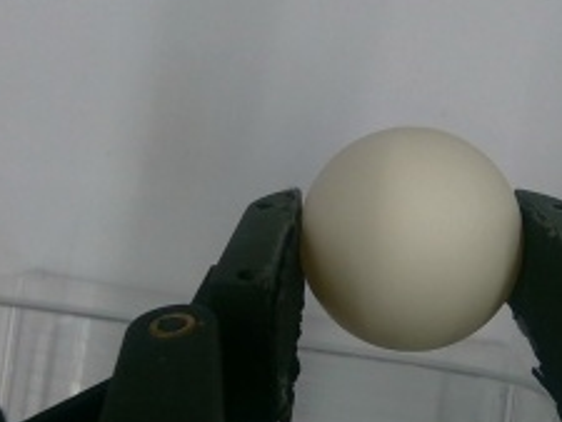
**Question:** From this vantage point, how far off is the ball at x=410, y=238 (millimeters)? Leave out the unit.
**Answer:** 75

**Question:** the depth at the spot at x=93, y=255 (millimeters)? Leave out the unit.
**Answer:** 300

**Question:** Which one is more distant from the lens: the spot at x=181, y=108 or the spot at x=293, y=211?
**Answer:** spot at x=181, y=108

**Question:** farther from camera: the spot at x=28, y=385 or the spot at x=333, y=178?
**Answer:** spot at x=28, y=385

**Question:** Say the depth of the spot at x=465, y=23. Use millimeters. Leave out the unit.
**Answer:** 249

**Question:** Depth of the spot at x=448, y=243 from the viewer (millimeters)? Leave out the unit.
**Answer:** 75

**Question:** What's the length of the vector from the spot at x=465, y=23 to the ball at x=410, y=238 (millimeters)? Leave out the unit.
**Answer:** 210

